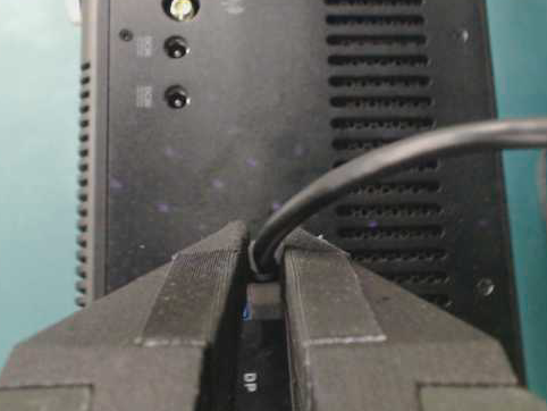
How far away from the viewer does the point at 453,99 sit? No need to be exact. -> The estimated depth of the point at 453,99 from the camera is 0.21 m.
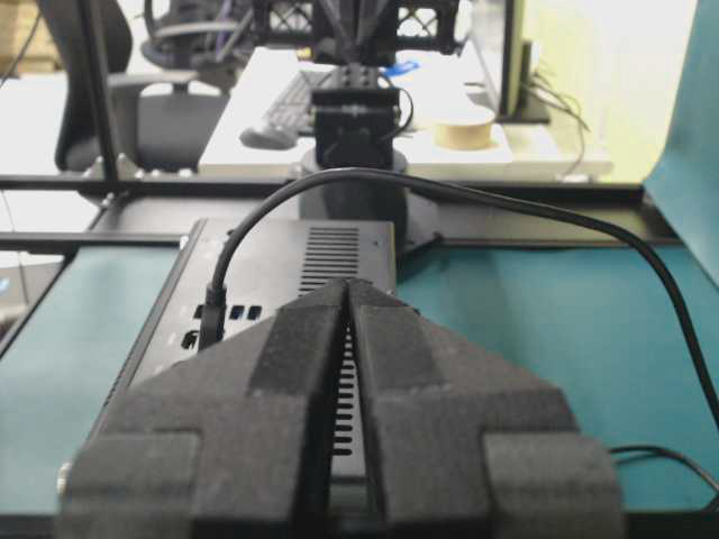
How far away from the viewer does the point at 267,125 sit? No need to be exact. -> The estimated depth of the point at 267,125 from the camera is 1.16 m.
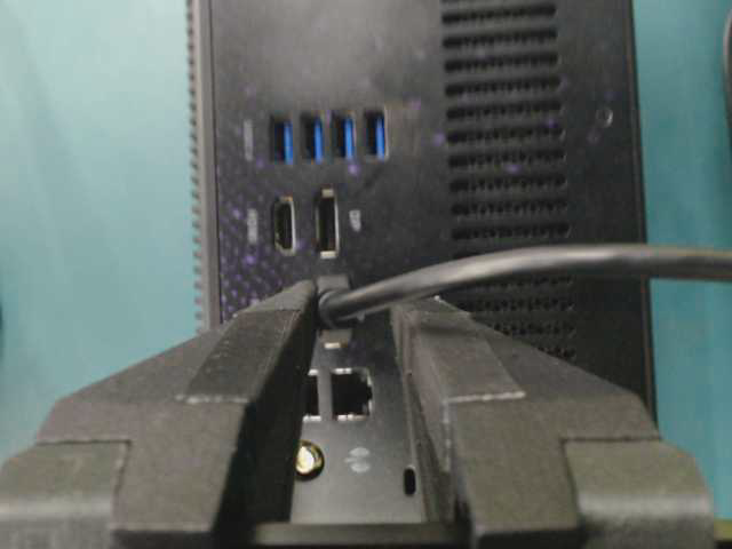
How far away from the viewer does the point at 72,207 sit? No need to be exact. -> The estimated depth of the point at 72,207 from the camera is 0.40 m.
